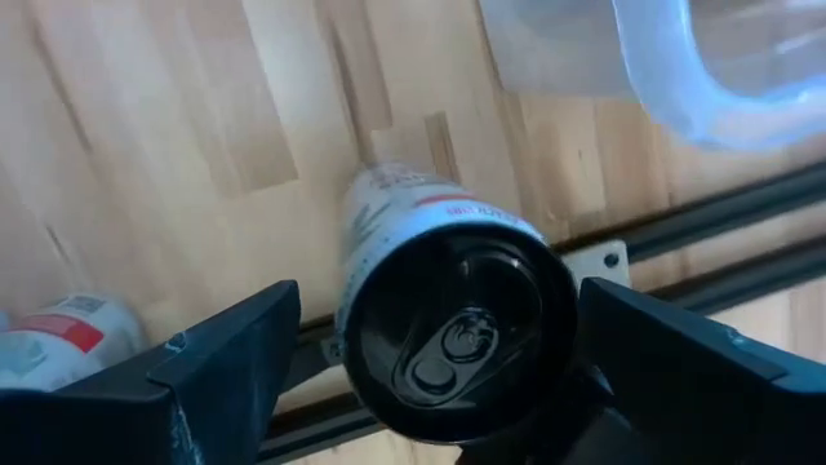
**If a tape measure were stretched from the black frame rail seen at (x=307, y=430) to the white can seen at (x=75, y=337), which way would it unroll in the image, right or left?**
left

**To crop this photo so the black frame rail seen at (x=307, y=430) is cut out but the white can seen at (x=75, y=337) stays in, which side should be trimmed: left or right?**
right

